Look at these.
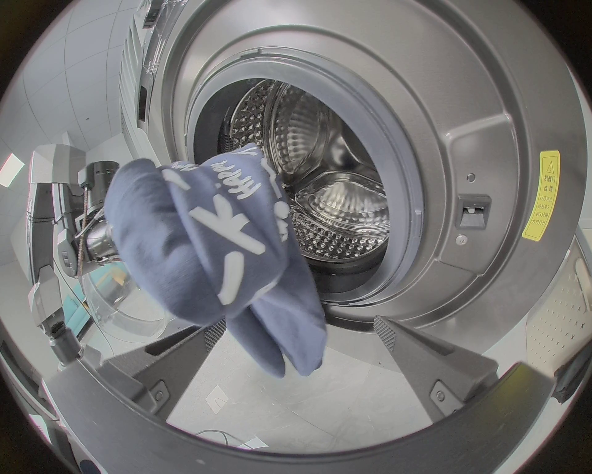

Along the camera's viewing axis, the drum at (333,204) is 19 in out.
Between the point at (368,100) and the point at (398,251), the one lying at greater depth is the point at (398,251).
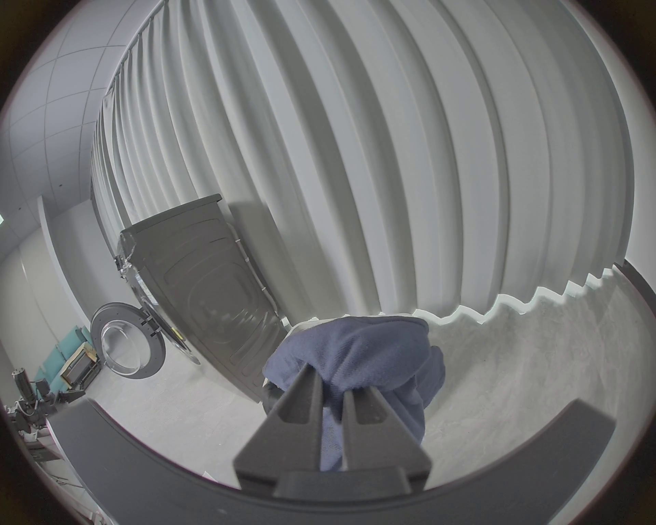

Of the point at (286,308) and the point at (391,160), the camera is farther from the point at (286,308).
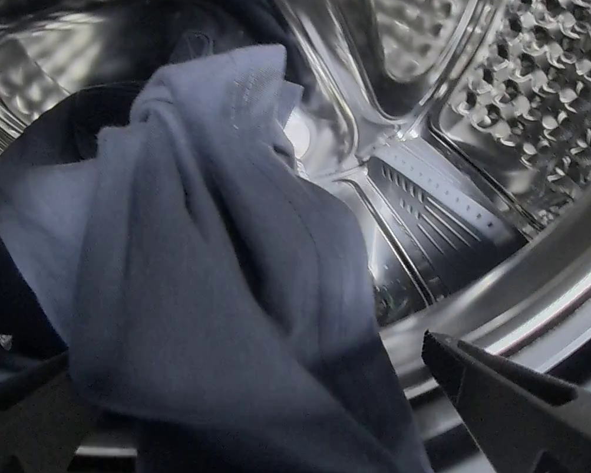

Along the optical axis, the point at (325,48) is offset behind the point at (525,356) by 5 in.
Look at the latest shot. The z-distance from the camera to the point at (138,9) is 6 in.
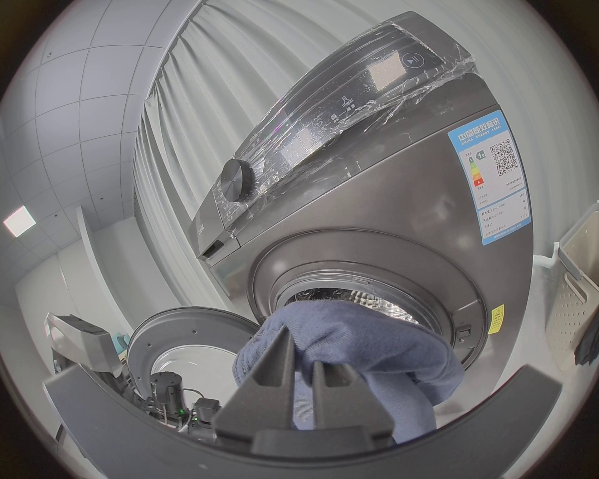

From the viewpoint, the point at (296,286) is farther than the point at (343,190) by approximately 4 in.
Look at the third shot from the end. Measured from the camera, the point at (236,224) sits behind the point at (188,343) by 12 in.
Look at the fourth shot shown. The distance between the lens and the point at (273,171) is 7 in.
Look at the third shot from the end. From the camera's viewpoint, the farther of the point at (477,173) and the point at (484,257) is the point at (484,257).
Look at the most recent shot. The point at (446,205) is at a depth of 4 in.
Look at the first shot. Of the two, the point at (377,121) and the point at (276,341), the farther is the point at (276,341).
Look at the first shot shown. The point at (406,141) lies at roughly 3 in from the camera.
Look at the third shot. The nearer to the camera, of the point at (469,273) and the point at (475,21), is the point at (469,273).
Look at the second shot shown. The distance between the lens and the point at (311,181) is 25 in.
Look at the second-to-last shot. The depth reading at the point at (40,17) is 5 in.
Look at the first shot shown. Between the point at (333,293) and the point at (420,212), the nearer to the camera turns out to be the point at (420,212).
